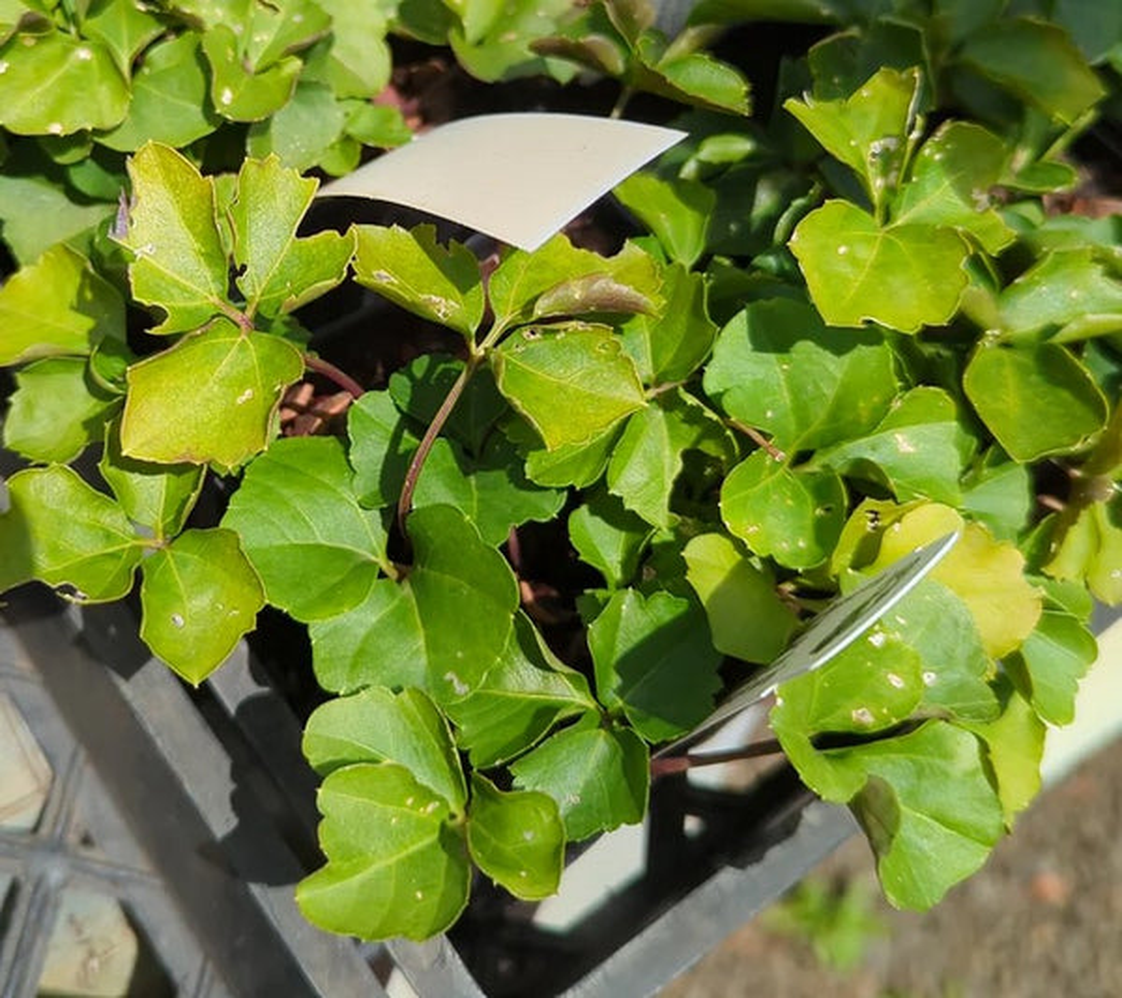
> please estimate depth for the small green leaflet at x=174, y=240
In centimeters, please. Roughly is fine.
38 centimeters
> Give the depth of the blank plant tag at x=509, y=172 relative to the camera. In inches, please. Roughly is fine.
15 inches
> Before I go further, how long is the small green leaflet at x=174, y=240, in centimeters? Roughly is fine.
4 centimeters
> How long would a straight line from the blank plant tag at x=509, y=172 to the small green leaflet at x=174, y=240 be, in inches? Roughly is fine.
3 inches
